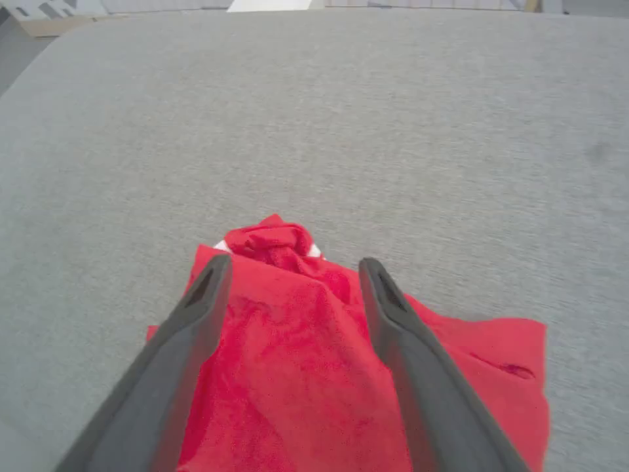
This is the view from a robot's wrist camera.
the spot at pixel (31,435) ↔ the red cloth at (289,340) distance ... 23 cm
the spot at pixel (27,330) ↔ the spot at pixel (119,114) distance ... 22 cm
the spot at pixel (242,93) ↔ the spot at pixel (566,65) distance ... 27 cm
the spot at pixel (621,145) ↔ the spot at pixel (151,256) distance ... 34 cm
